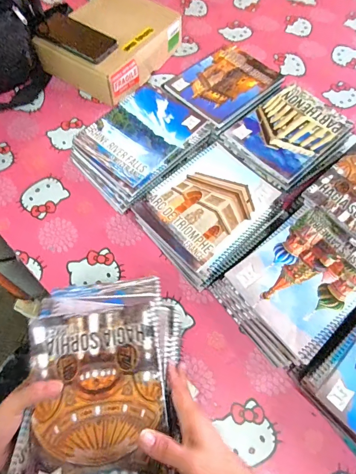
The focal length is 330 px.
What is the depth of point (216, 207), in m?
0.51
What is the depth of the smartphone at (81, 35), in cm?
67.6
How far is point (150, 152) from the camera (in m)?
0.57
